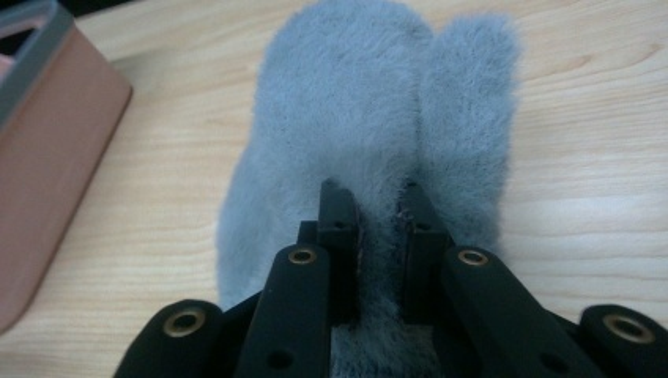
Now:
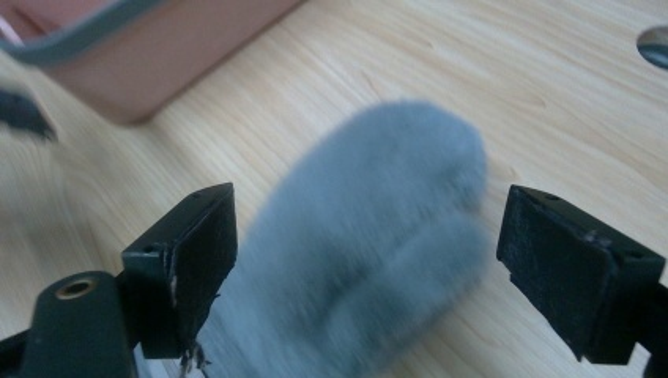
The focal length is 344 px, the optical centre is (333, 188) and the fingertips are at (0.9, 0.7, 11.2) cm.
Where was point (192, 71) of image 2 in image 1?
[54, 228]
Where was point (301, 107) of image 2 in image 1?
[177, 180]
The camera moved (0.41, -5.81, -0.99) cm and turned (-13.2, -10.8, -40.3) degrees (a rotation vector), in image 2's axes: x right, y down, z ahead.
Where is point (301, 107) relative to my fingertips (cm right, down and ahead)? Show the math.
Match in image 1: (177, 180)
Lens distortion: small
Corrected for the turn = (177, 180) rotated by (13.2, 10.8, 40.3) degrees = (306, 28)
Parallax in y = 28 − 107 = -79 px
Pixels from centre = 28 − 188 = -160 px
Depth = (focal length × move down − pixels from centre × move ahead) / parallax = (344 × (-5.81) − (-160) × (-0.99)) / (-79) = (-1998.64 − 158.4) / (-79) = -2157.04 / (-79) = 27.3 cm
Right of the camera = (x − centre x) × depth / focal length = (301 − 333) × 27.3 / 344 = -2.5 cm
Down from the camera = (y − centre y) × depth / focal length = (107 − 188) × 27.3 / 344 = -6.4 cm
Offset = (right, down, depth) − fingertips = (-2.5, -6.4, 27.3) − (0.9, 0.7, 11.2) = (-3.4, -7.1, 16.1) cm
Is that point where the fingertips would close? no
